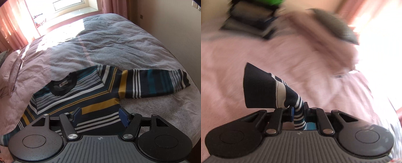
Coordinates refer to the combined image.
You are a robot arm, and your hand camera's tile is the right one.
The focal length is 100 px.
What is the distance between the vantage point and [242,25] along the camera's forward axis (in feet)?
1.312

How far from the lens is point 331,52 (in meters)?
0.594

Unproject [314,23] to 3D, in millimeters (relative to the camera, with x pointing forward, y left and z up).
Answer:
(659, -100, 453)

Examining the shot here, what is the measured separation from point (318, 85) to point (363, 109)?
1.116 ft

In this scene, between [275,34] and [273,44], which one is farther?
[275,34]

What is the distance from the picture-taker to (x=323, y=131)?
0.197 ft

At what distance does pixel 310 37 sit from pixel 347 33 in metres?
0.283

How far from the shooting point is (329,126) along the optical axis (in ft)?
0.219

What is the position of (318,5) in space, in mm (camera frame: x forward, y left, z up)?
(1193, -284, 1236)

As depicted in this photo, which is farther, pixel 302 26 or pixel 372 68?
pixel 372 68

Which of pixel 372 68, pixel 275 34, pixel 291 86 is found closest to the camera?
pixel 291 86

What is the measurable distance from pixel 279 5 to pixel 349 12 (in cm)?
158.0

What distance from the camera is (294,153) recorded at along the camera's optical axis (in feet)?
0.139

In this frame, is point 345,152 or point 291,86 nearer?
point 345,152

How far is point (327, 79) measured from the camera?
1.640ft

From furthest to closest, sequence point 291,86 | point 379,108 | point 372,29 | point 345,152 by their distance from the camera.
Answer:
point 372,29 → point 379,108 → point 291,86 → point 345,152

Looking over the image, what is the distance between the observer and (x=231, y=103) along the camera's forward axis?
0.203 m

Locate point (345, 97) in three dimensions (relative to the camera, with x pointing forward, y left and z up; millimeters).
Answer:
(460, -228, -84)

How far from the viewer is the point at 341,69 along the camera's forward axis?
1.874ft

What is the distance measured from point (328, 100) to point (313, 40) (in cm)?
44.8

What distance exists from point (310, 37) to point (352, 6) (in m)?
1.442

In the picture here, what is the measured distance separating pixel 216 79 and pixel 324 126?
0.319 metres

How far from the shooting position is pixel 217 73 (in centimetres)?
22.7
